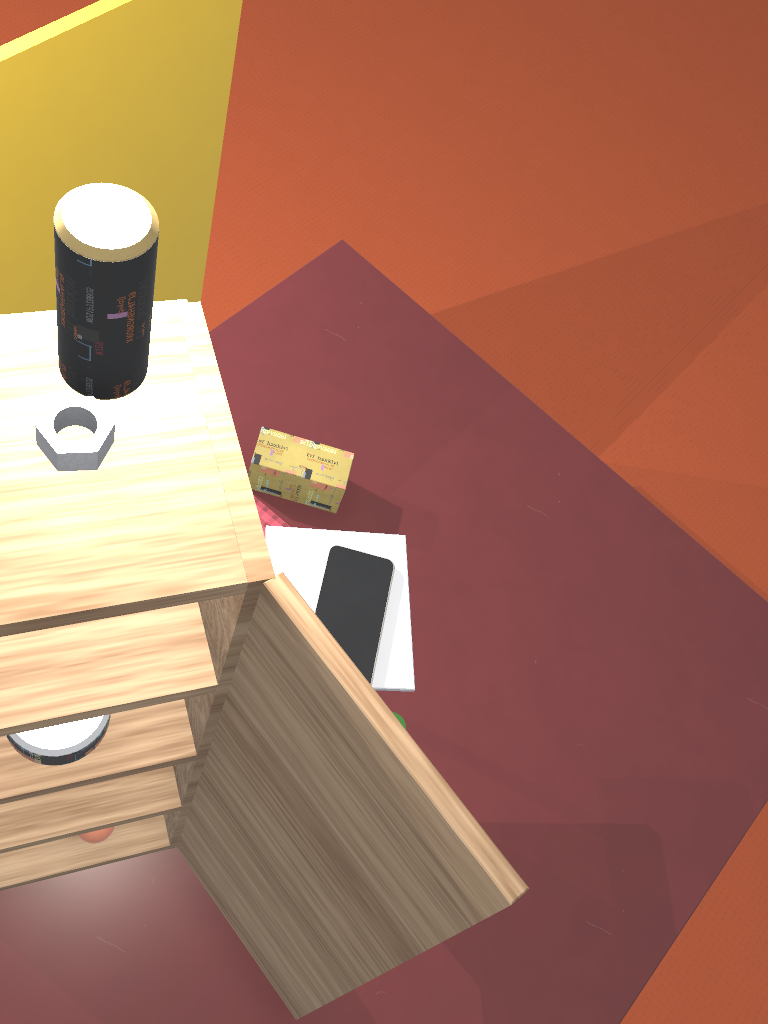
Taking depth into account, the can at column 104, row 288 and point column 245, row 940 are 0.84 m apart.
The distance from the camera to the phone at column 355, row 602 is 1.19 m.
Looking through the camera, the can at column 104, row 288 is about 0.58 m away.
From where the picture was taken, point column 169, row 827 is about 1.20 m away.
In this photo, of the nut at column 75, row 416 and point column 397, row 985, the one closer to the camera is the nut at column 75, row 416.
